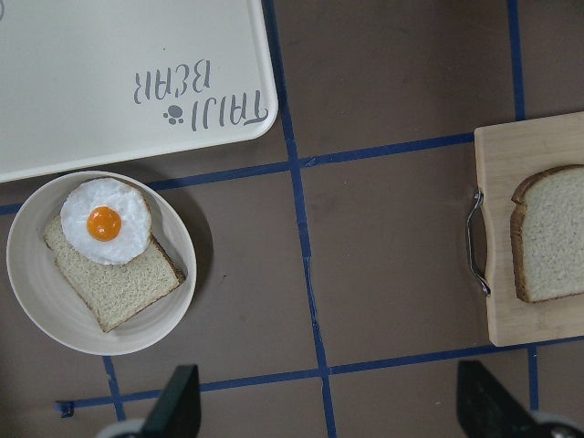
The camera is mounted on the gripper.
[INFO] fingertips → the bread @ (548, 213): 36.7 centimeters
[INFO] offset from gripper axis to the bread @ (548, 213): right 24.4 centimeters and up 3.3 centimeters
